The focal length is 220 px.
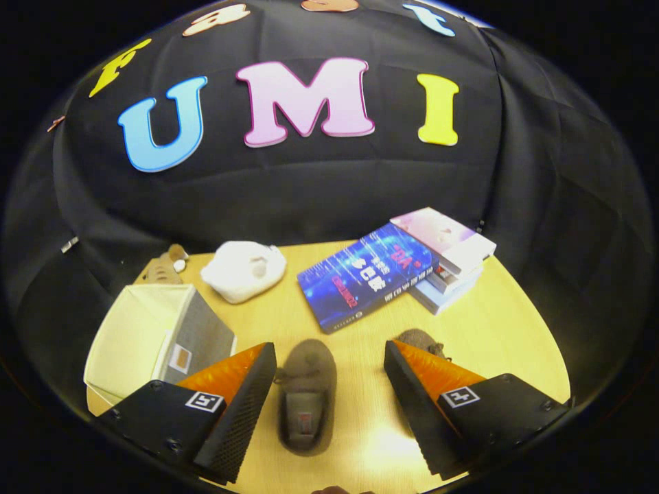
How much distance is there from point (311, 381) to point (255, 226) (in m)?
0.571

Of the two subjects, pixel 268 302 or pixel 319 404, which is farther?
pixel 268 302

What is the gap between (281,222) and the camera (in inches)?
27.63

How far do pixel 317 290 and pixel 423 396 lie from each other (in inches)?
15.04

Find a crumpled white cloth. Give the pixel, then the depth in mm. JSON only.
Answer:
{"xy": [244, 270], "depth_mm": 436}

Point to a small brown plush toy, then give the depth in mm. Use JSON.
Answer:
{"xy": [166, 265], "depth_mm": 561}

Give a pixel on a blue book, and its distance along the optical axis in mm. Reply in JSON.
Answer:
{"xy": [363, 276], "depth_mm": 437}

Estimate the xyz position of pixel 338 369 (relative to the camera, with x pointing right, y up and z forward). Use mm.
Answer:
(15, -239, 331)

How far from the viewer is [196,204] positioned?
2.035ft

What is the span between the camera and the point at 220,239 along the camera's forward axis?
2.331ft

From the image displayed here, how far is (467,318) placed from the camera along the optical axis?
1.264ft

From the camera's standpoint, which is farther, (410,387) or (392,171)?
(392,171)

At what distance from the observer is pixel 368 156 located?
0.611 metres

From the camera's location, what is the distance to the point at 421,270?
0.399 metres

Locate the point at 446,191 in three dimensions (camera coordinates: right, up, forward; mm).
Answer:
(426, 239, 724)

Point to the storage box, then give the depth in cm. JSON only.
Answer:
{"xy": [150, 336], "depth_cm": 34.6}

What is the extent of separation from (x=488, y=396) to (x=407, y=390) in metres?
0.046

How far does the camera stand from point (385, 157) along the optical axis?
620 mm

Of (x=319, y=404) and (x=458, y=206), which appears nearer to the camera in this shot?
(x=319, y=404)

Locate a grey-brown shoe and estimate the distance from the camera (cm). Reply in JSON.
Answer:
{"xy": [306, 394], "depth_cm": 23.4}

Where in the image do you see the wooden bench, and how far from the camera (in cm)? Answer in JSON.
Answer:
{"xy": [504, 329], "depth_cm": 33.6}

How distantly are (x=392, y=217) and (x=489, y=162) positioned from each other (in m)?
0.507

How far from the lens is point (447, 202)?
756 millimetres
